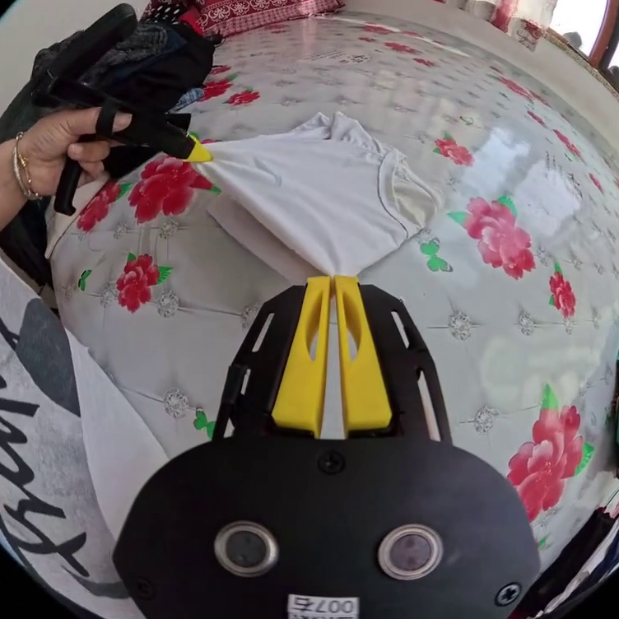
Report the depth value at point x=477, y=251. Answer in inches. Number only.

10.2

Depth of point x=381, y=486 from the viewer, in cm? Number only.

4.2

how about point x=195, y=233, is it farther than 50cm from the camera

No.

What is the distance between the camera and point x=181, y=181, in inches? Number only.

12.5

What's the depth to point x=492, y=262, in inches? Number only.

10.1

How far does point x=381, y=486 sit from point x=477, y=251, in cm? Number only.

32.8

